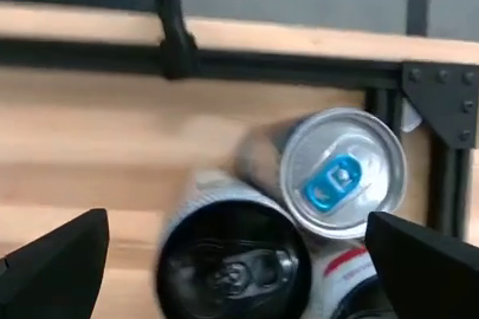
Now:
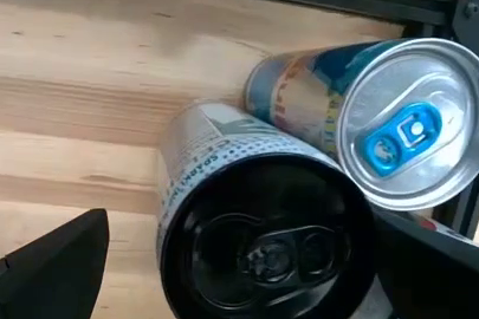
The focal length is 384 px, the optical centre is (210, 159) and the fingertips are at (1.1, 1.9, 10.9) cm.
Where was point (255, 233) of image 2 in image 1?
[220, 258]
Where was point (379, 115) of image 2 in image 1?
[313, 167]
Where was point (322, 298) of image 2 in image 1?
[277, 306]
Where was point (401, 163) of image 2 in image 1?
[336, 202]
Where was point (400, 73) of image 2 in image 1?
[324, 136]
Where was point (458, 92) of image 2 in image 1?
[370, 145]
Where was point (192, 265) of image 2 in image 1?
[176, 286]
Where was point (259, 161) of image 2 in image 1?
[217, 206]
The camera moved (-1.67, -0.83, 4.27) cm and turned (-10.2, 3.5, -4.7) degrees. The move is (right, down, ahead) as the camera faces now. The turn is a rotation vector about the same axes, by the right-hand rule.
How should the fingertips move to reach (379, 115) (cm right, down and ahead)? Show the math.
In image 1: (313, 167)
Lens distortion: small
Without the rotation = (313, 167) rotated by (10.2, -3.5, 4.7) degrees = (291, 106)
Shift in x = 291 - 379 = -88 px
Pixels from centre = 291 - 210 = 81 px
Depth = (focal length * move right - pixels from centre * move ahead) / shift = (384 * (-1.67) - 81 * 4.27) / (-88) = (-641.28 - 345.87) / (-88) = -987.15 / (-88) = 11.2 cm
Right of the camera = (x - centre x) * depth / focal length = (379 - 210) * 11.2 / 384 = 4.9 cm
Down from the camera = (y - centre y) * depth / focal length = (115 - 159) * 11.2 / 384 = -1.3 cm
From the fingertips = (right, down, depth) - fingertips = (4.9, -1.3, 11.2) - (1.1, 1.9, 10.9) = (3.8, -3.2, 0.3) cm
Between the fingers? no
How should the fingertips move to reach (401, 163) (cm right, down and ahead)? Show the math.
In image 1: (336, 202)
Lens distortion: small
Without the rotation = (336, 202) rotated by (10.2, -3.5, 4.7) degrees = (309, 142)
Shift in x = 309 - 401 = -92 px
Pixels from centre = 309 - 210 = 99 px
Depth = (focal length * move right - pixels from centre * move ahead) / shift = (384 * (-1.67) - 99 * 4.27) / (-92) = (-641.28 - 422.73) / (-92) = -1064.01 / (-92) = 11.6 cm
Right of the camera = (x - centre x) * depth / focal length = (401 - 210) * 11.6 / 384 = 5.8 cm
Down from the camera = (y - centre y) * depth / focal length = (163 - 159) * 11.6 / 384 = 0.1 cm
From the fingertips = (right, down, depth) - fingertips = (5.8, 0.1, 11.6) - (1.1, 1.9, 10.9) = (4.7, -1.8, 0.7) cm
Between the fingers? maybe
